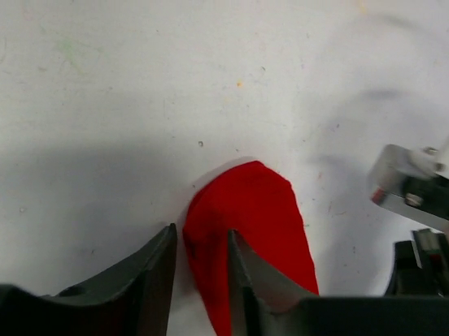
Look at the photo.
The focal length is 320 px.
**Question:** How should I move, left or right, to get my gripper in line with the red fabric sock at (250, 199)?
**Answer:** right

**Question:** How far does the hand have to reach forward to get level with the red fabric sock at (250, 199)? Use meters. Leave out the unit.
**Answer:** 0.035

